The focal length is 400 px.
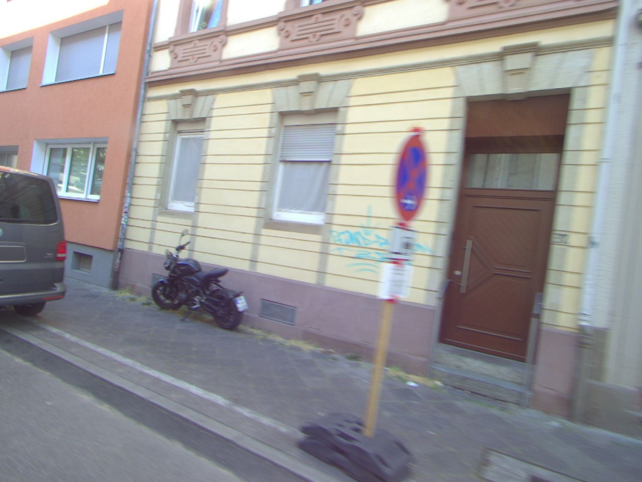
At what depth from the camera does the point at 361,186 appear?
569cm

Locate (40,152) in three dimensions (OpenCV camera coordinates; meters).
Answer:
(-7.46, -2.27, 10.26)

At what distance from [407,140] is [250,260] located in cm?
442

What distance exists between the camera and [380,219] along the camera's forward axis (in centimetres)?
553

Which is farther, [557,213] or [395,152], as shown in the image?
[557,213]

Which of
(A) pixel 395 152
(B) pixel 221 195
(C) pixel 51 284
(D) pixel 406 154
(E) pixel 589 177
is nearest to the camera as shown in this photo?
(A) pixel 395 152

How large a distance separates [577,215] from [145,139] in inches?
299

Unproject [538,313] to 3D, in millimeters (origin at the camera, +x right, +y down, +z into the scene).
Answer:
(2737, 881, 5106)

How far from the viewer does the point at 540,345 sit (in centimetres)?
488

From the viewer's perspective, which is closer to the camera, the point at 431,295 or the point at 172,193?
the point at 431,295

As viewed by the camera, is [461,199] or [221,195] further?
[221,195]

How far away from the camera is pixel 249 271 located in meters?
6.52

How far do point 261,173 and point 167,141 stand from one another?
2547 mm

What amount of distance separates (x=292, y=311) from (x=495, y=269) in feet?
9.55

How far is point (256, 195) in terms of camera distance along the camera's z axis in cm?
661

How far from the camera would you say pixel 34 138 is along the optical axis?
1006 cm

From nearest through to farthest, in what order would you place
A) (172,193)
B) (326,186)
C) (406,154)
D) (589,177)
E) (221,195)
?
(406,154)
(589,177)
(326,186)
(221,195)
(172,193)

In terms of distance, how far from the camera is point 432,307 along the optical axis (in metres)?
5.07

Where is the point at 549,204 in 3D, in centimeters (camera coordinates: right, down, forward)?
(290, -45, 519)

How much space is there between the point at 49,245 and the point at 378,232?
4.32 m

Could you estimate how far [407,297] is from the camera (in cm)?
284

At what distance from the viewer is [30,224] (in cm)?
473

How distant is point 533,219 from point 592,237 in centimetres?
95
